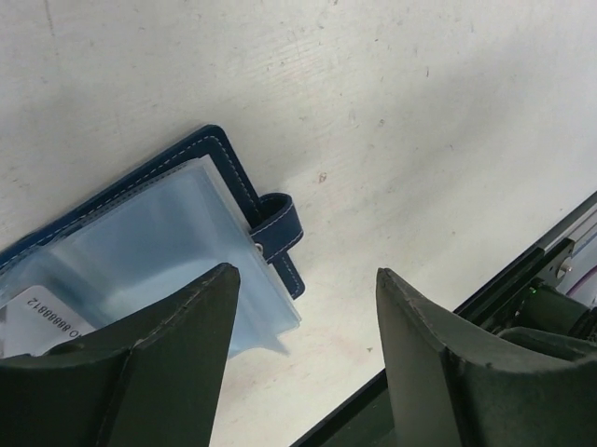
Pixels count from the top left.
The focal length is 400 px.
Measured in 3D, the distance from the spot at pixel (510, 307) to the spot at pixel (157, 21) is 42.0 cm.
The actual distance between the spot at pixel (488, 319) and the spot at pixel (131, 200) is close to 37.2 cm.
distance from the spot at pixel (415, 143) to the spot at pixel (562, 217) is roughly 29.5 cm
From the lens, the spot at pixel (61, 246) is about 13.8 cm away.
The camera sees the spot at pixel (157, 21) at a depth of 13.2 cm.
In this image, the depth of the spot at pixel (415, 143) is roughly 23.0 cm.
